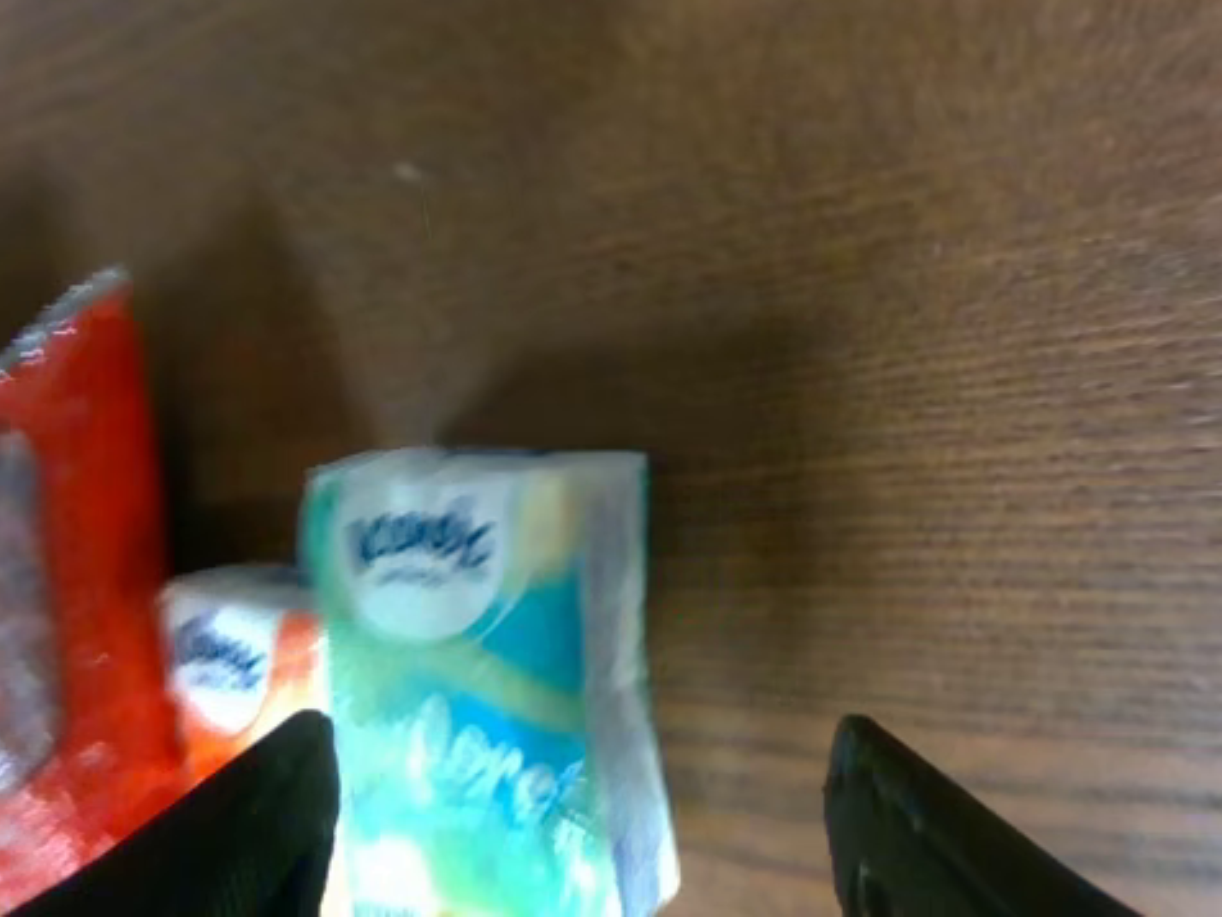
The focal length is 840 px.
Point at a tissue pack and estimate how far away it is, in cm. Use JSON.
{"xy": [496, 674], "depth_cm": 11.3}
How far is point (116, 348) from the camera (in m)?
0.176
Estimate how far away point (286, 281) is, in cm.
17.1
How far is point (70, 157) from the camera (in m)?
0.200
